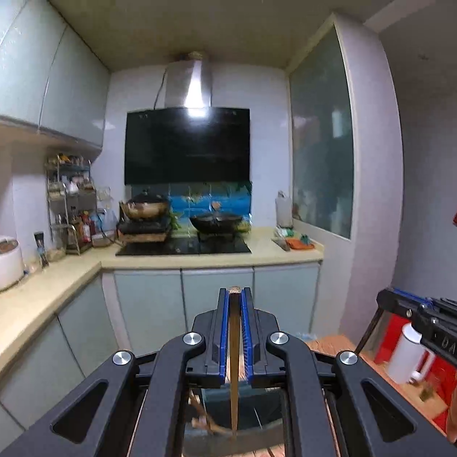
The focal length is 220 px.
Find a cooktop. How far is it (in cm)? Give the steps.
Pixel: (214, 244)
Opposite edges: (124, 246), (245, 244)
Size in pixels = sqrt((245 - 124)**2 + (246 - 244)**2) = 121 px
Physical size ~ 73.5 cm
Distance from the camera = focal length * physical size / size in pixels = 220 * 73.5 / 121 = 133.6 cm
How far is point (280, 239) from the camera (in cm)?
143.1
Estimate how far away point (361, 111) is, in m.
0.73
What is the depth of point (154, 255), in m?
1.12
